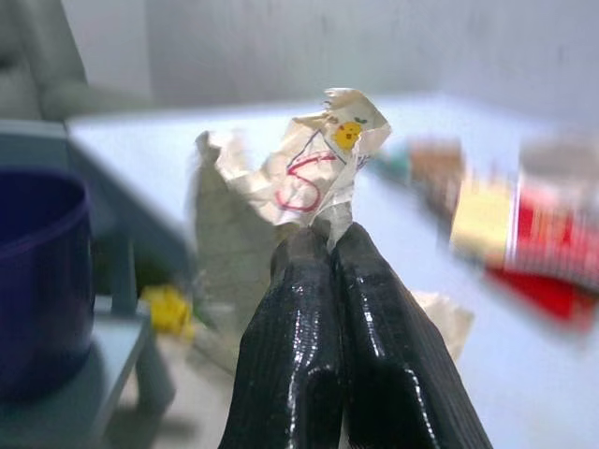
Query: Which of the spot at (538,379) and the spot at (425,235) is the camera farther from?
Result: spot at (425,235)
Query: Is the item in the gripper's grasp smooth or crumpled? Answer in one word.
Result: Crumpled
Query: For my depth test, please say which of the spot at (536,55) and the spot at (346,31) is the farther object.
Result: spot at (346,31)
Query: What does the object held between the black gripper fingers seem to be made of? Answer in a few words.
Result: Thin paper or plastic film
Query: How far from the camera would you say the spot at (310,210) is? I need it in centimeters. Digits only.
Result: 12.4
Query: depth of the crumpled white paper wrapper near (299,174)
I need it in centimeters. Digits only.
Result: 12.9
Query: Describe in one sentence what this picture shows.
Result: A shiny black gripper holds a piece of pale wrapper with red and yellow markings, with a blurry white table of colourful items on the right and a dark blue container on the left.
